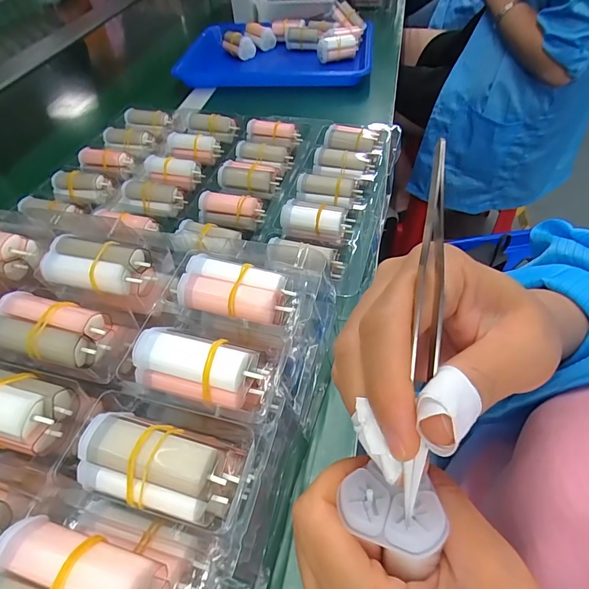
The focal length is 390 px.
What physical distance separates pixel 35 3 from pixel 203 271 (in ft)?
5.468

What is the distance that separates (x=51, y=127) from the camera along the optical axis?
2325 millimetres

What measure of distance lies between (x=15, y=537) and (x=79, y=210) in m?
0.358

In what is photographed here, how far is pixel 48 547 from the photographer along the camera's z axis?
0.153 metres

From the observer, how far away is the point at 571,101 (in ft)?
2.693

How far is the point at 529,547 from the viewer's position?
173 mm

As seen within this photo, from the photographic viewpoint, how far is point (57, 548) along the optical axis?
15.3 cm

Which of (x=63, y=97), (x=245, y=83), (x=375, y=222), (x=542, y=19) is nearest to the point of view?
(x=375, y=222)

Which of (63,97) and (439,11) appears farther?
(63,97)

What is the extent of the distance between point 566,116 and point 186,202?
2.915ft

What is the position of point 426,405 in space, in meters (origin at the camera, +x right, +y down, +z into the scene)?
(0.039, 0.033, 0.116)

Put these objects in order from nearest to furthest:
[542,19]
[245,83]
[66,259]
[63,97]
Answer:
[66,259], [245,83], [542,19], [63,97]

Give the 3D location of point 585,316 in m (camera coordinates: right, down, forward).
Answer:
(0.155, 0.012, 0.207)

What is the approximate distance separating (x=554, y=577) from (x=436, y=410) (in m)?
0.117

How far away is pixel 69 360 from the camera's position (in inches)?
8.66

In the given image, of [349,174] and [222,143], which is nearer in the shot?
[349,174]

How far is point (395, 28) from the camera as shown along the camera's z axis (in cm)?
96.5

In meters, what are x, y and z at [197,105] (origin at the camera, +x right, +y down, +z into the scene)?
(-0.171, -0.335, 0.684)

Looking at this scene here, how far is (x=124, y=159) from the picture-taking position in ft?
1.571

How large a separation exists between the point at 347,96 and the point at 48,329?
22.93 inches

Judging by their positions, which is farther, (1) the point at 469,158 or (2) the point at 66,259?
(1) the point at 469,158

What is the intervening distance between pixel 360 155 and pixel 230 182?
0.151 meters

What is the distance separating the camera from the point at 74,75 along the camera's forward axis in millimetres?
2134
